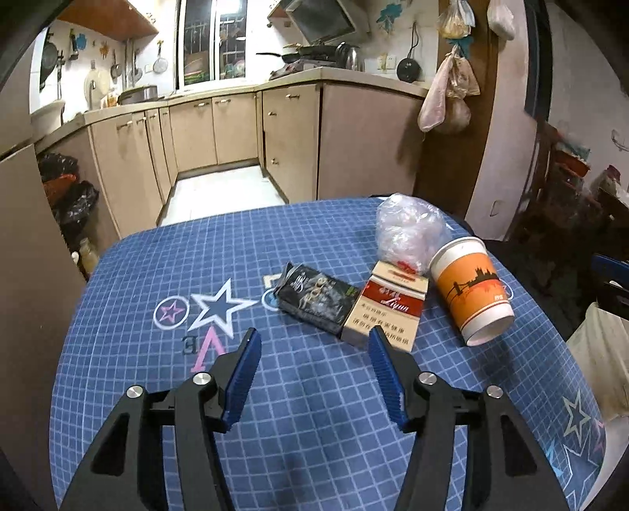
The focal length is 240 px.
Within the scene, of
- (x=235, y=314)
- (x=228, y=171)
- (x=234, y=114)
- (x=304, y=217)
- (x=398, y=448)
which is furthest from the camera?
(x=228, y=171)

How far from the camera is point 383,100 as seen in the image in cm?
72.7

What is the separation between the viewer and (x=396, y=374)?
0.080 metres

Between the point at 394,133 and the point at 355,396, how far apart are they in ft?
3.234

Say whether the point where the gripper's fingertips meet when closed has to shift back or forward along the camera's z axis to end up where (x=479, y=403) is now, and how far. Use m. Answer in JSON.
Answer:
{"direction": "back", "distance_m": 0.070}

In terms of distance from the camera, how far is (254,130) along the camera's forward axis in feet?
6.275

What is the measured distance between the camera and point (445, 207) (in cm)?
93.2

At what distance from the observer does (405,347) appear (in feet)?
0.540

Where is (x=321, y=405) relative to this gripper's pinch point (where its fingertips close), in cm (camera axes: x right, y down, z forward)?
(0.5, 6.3, 2.1)

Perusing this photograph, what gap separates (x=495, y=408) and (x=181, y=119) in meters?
2.381

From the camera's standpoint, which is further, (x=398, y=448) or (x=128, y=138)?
(x=128, y=138)

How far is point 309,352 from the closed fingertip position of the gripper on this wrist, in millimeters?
64

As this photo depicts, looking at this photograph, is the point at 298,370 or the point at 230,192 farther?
the point at 230,192

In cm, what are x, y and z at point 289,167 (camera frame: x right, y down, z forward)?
(-13.0, -52.3, 117.8)

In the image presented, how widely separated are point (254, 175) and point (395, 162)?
135.4 centimetres

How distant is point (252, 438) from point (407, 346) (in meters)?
0.130

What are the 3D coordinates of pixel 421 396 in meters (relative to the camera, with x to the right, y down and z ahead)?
(0.037, 0.044, 0.068)

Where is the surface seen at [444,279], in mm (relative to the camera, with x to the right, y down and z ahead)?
(121, 11, 202)

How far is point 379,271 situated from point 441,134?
927 millimetres

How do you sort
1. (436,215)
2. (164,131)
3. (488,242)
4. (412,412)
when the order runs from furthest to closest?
1. (164,131)
2. (488,242)
3. (436,215)
4. (412,412)

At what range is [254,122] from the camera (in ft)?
6.101

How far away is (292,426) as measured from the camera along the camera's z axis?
13.8 cm

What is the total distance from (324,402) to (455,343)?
0.429ft

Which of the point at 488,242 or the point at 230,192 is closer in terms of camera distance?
the point at 488,242

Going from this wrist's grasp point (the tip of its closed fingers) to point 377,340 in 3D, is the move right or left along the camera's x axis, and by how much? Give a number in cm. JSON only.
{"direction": "right", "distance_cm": 2.9}

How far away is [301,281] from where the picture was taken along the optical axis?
0.702ft

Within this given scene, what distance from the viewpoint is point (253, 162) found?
6.976ft
